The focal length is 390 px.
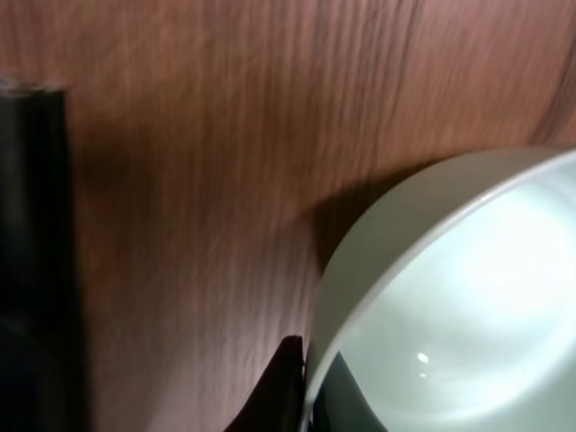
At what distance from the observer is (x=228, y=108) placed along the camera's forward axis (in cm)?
10.4

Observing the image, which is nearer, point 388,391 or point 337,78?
point 337,78

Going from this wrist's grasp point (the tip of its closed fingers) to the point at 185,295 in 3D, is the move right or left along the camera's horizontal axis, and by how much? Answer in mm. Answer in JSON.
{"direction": "left", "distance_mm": 38}

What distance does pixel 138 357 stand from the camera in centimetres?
13.7

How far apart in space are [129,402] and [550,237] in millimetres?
153

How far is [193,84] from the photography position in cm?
10.2

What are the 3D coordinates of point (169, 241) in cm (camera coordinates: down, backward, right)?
(0.8, -11.9, -3.5)

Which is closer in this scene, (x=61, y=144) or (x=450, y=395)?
(x=61, y=144)

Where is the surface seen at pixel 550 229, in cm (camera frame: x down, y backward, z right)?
(0.4, -10.8, 7.7)

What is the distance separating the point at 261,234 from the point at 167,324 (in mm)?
46

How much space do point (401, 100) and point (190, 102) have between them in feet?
0.18

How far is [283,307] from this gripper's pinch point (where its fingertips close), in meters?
0.03

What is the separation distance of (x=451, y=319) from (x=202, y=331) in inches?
3.21

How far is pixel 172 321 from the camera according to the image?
0.13 metres

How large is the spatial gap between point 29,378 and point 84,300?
0.03 metres

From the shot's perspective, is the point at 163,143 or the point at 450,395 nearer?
the point at 163,143

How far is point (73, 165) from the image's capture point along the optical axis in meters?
0.11

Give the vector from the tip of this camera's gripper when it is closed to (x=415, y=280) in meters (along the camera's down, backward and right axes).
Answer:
(-0.015, -0.019, 0.033)

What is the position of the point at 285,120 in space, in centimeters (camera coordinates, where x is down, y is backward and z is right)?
(-2.6, -10.5, -0.1)

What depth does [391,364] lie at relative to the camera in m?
0.12

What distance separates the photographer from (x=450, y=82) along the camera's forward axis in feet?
0.33

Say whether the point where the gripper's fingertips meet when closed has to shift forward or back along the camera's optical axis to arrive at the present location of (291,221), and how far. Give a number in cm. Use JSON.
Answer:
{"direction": "forward", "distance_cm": 2.1}

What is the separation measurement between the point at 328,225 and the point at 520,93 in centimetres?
6.4

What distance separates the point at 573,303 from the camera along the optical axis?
0.12m

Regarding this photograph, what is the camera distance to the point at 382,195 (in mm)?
112
